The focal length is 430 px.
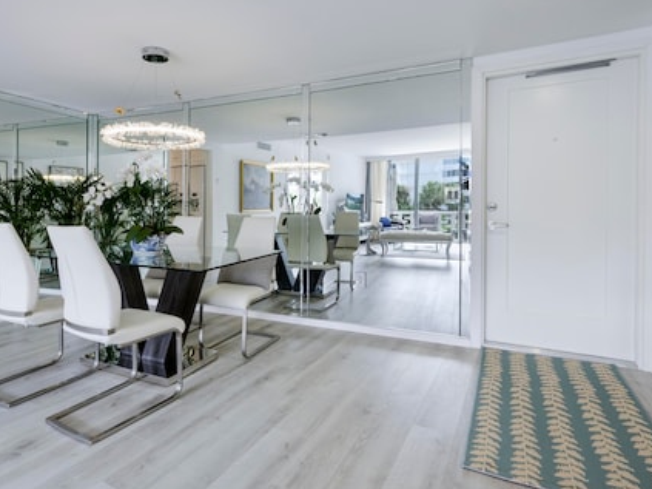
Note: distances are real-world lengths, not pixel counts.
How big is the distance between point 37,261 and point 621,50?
489 cm

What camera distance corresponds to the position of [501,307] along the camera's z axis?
3.70 metres

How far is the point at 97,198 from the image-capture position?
2.87 metres

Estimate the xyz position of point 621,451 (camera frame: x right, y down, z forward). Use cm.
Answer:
(137, 95, 222)

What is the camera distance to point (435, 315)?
4.36 m

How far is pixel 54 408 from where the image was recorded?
7.90 ft

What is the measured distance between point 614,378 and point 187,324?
290 centimetres

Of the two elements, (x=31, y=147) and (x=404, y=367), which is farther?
(x=31, y=147)

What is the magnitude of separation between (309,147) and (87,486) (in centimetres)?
325

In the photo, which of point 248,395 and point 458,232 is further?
point 458,232

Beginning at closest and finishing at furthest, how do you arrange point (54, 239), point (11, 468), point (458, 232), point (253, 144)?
point (11, 468) → point (54, 239) → point (458, 232) → point (253, 144)

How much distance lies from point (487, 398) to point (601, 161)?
197 cm

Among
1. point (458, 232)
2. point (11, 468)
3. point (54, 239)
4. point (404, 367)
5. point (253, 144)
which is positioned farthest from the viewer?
point (253, 144)

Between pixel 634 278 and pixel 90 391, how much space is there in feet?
12.4

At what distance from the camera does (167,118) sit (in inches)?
189

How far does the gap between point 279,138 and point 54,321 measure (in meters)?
2.86

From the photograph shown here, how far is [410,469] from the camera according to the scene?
2.00 m

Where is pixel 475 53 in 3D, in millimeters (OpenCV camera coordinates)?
(1165, -1516, 3405)

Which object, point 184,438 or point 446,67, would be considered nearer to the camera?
point 184,438

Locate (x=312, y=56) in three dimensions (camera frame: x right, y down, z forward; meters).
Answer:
(-0.12, -1.51, 3.34)

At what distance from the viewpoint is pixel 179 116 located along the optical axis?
4.68 meters

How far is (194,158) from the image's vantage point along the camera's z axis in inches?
188

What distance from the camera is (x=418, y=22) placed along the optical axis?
9.07 feet
